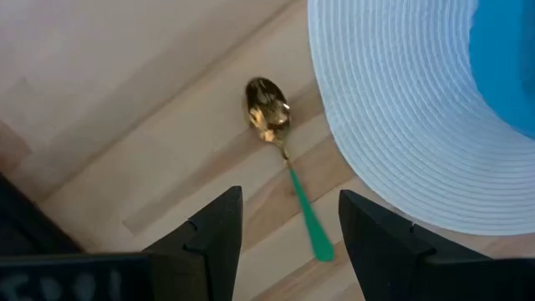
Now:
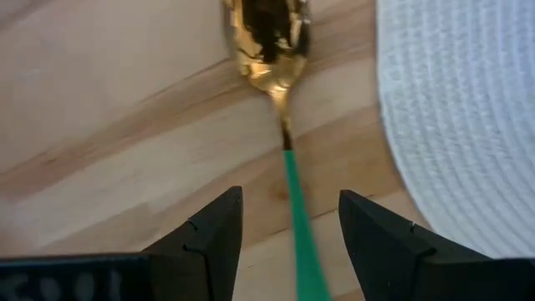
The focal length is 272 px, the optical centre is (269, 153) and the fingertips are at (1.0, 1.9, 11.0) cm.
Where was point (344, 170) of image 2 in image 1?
[323, 172]
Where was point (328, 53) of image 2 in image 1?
[300, 116]
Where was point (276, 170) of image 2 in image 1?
[286, 180]
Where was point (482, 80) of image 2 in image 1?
[380, 113]
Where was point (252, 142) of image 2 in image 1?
[269, 169]
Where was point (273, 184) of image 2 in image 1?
[285, 188]
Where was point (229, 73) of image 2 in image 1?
[250, 136]
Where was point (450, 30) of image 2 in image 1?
[357, 92]
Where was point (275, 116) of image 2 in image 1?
[279, 153]
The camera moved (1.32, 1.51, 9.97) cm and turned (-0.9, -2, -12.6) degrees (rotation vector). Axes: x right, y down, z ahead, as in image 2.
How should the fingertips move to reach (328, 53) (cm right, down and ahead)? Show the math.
In image 1: (300, 116)
Lens distortion: small
Without the rotation = (300, 116) rotated by (0.9, 2, 12.6) degrees = (318, 120)
Shift in y = 120 − 53 = 67 px
Pixels from centre = 120 − 153 = -33 px
Depth = (focal length × move down − pixels from centre × move ahead) / shift = (272 × 1.51 − (-33) × 9.97) / 67 = (410.72 − (-329.01)) / 67 = 739.73 / 67 = 11.0 cm
Right of the camera = (x − centre x) × depth / focal length = (328 − 269) × 11.0 / 272 = 2.4 cm
Down from the camera = (y − centre y) × depth / focal length = (53 − 153) × 11.0 / 272 = -4.0 cm
From the fingertips = (right, down, depth) − fingertips = (2.4, -4.0, 11.0) − (1.0, 1.9, 11.0) = (1.4, -5.9, 0.0) cm
If I closed now, would that point be between the fingertips? no
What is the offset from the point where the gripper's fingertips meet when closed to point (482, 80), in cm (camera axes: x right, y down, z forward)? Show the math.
In image 1: (380, 113)
Lens distortion: small
Without the rotation = (380, 113) rotated by (0.9, 2, 12.6) degrees = (398, 135)
Shift in x = 398 − 482 = -84 px
Pixels from centre = 398 − 269 = 129 px
Depth = (focal length × move right − pixels from centre × move ahead) / shift = (272 × 1.32 − 129 × 9.97) / (-84) = (359.04 − 1286.13) / (-84) = -927.09 / (-84) = 11.0 cm
Right of the camera = (x − centre x) × depth / focal length = (482 − 269) × 11.0 / 272 = 8.6 cm
Down from the camera = (y − centre y) × depth / focal length = (80 − 153) × 11.0 / 272 = -3.0 cm
From the fingertips = (right, down, depth) − fingertips = (8.6, -3.0, 11.0) − (1.0, 1.9, 11.0) = (7.6, -4.9, 0.0) cm
If I closed now, would that point be between the fingertips? no
